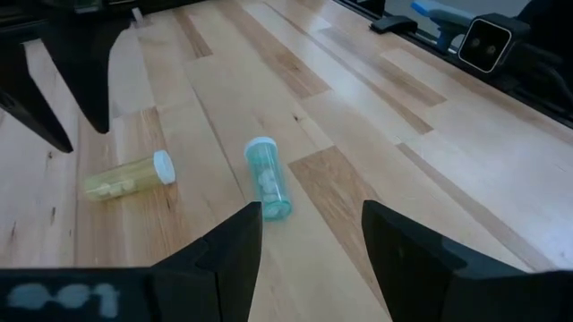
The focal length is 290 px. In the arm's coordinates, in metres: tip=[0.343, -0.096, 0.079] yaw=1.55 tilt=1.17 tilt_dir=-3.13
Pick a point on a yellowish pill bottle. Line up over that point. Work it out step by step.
Yellowish pill bottle: at (134, 177)
Where the gripper would land: (318, 303)
Gap right in the image ≈ -0.137 m
Gap up in the image ≈ 0.092 m
Image right, in the arm's axes = (cos(yaw), sin(yaw)) = (cos(1.55), sin(1.55)) = (0.021, 1.000)
Image up, in the arm's axes = (-sin(yaw), cos(yaw)) = (-1.000, 0.021)
Move = gap right * image right + gap up * image up = -0.137 * (0.021, 1.000) + 0.092 * (-1.000, 0.021) = (-0.095, -0.135) m
New position = tip + move = (0.343, -0.096) + (-0.095, -0.135) = (0.248, -0.231) m
Distance to move = sqrt((-0.095)^2 + (-0.135)^2) = 0.165 m
Lined up already (within 0.02 m)? 0.165 >= 0.02, so no
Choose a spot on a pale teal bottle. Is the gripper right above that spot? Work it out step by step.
Pale teal bottle: at (261, 151)
Where the gripper would land: (318, 303)
Gap right in the image ≈ -0.035 m
Gap up in the image ≈ 0.102 m
Image right, in the arm's axes = (cos(yaw), sin(yaw)) = (cos(1.55), sin(1.55)) = (0.021, 1.000)
Image up, in the arm's axes = (-sin(yaw), cos(yaw)) = (-1.000, 0.021)
Move = gap right * image right + gap up * image up = -0.035 * (0.021, 1.000) + 0.102 * (-1.000, 0.021) = (-0.103, -0.033) m
New position = tip + move = (0.343, -0.096) + (-0.103, -0.033) = (0.240, -0.129) m
Distance to move = sqrt((-0.103)^2 + (-0.033)^2) = 0.108 m
Lined up (within 0.02 m)? 0.108 >= 0.02, so no
